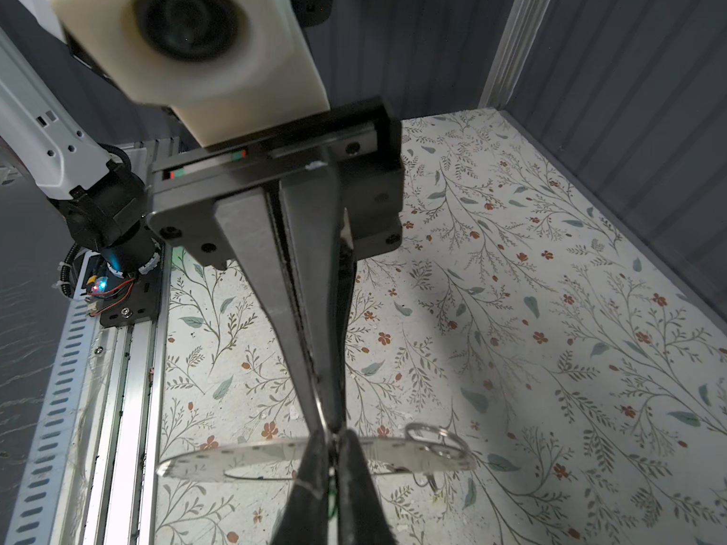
<question>Need depth of the spot at pixel x=246, y=194 from the camera.
[A] 3 centimetres
[B] 2 centimetres
[C] 6 centimetres
[D] 11 centimetres</question>
<answer>D</answer>
<question>Pick the nearer of the spot at pixel x=65, y=287 and the spot at pixel x=91, y=449.
[A] the spot at pixel x=91, y=449
[B] the spot at pixel x=65, y=287</question>
<answer>A</answer>
<question>what's the gap in depth from the spot at pixel x=413, y=501 to the spot at pixel x=538, y=72
[A] 79 centimetres
[B] 9 centimetres
[C] 38 centimetres
[D] 18 centimetres</question>
<answer>C</answer>
<question>Pick the farther one: the spot at pixel x=608, y=122 or the spot at pixel x=648, y=6.
[A] the spot at pixel x=608, y=122
[B] the spot at pixel x=648, y=6</question>
<answer>A</answer>
<question>The spot at pixel x=648, y=6 from the spot at pixel x=413, y=501, distance?
[A] 71 centimetres
[B] 42 centimetres</question>
<answer>A</answer>
